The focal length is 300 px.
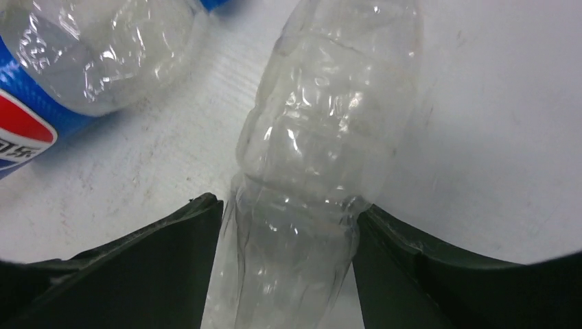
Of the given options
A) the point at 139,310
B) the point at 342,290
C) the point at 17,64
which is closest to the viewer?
the point at 139,310

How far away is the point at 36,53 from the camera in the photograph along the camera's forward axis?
12.0 cm

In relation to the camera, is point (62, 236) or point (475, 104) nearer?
point (475, 104)

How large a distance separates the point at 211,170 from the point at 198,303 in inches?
2.79

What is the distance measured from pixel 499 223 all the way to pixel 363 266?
76 millimetres

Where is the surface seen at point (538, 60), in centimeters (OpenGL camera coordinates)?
(11.1, 4.6, -13.1)

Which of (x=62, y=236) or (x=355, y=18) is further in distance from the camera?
(x=62, y=236)

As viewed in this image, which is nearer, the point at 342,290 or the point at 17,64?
the point at 17,64

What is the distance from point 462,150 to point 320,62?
7.9 centimetres

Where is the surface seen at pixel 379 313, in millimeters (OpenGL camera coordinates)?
(30, -49, -97)

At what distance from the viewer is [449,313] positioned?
5.8 centimetres

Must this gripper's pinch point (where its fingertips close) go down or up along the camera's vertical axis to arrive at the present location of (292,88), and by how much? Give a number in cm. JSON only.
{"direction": "up", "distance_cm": 5.4}

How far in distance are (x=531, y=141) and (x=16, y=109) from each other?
227 mm

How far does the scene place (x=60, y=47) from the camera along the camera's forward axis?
0.407ft

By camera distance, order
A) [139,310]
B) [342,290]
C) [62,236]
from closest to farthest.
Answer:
[139,310], [342,290], [62,236]

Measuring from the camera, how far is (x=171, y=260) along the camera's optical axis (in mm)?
87

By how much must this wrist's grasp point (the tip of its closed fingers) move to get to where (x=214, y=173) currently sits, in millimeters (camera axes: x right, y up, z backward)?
(-38, 13, -13)

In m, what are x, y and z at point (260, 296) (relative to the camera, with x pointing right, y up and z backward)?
(-0.015, -0.069, -0.154)

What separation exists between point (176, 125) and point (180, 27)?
0.172ft

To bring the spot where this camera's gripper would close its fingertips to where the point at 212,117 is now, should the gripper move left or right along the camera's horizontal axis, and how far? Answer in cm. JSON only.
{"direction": "left", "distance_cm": 3.8}

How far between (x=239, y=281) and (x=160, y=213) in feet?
0.19

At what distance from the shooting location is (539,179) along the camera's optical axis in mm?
135

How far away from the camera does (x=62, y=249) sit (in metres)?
0.18

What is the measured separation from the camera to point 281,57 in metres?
0.15

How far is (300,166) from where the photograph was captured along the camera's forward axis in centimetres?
13.9

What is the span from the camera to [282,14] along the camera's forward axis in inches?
5.86

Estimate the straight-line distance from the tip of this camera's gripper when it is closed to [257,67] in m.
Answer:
0.07
